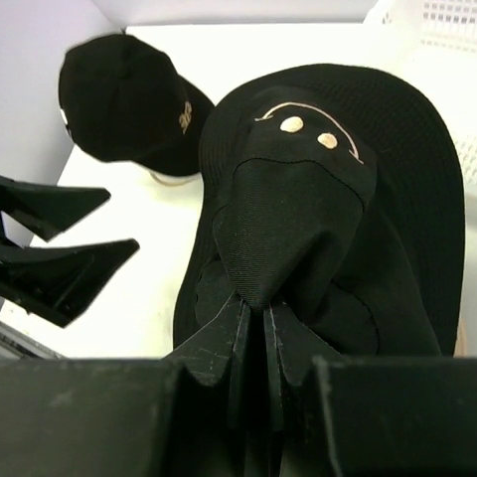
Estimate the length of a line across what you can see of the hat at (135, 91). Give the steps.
Actual size ~ 16.3 cm
Endpoints: (120, 160), (147, 44)
Apparent size = sqrt((147 - 120)**2 + (160 - 44)**2) = 119 px
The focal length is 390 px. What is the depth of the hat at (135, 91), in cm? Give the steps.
Distance = focal length * actual size / apparent size = 390 * 16.3 / 119 = 53.4 cm
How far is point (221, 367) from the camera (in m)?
0.071
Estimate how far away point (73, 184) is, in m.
0.812
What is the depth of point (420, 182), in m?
0.180
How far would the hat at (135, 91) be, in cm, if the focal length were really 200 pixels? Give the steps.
Distance = focal length * actual size / apparent size = 200 * 16.3 / 119 = 27.4 cm
